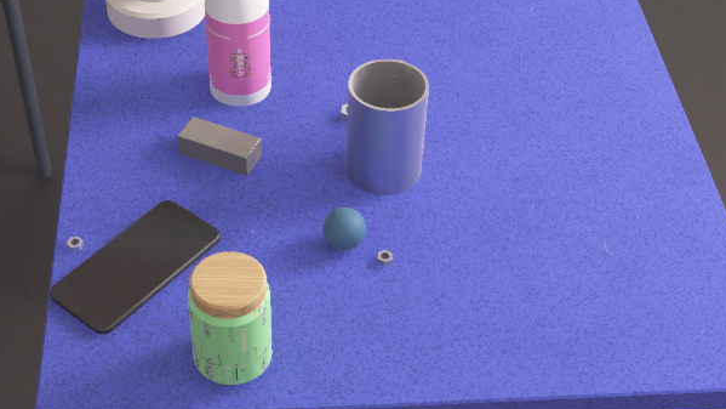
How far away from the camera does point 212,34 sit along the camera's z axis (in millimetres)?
1224

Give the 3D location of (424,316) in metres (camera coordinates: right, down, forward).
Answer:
(0.054, 0.098, 1.089)

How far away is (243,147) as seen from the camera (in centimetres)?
119.8

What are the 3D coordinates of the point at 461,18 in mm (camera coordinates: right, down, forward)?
(111, -210, 1397)

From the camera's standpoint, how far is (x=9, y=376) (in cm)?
205.7

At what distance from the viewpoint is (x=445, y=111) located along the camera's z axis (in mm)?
1284

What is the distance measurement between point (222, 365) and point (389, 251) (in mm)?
215

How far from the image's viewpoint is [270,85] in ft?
4.27

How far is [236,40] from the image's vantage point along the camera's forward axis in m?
1.22

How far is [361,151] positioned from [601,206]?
0.24 metres

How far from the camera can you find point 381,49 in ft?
4.44

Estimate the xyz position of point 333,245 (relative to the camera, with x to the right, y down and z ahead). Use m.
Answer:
(-0.027, 0.038, 1.124)

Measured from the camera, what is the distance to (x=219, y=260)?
0.99 meters

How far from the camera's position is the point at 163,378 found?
1.03 meters

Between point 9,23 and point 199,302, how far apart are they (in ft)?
4.35
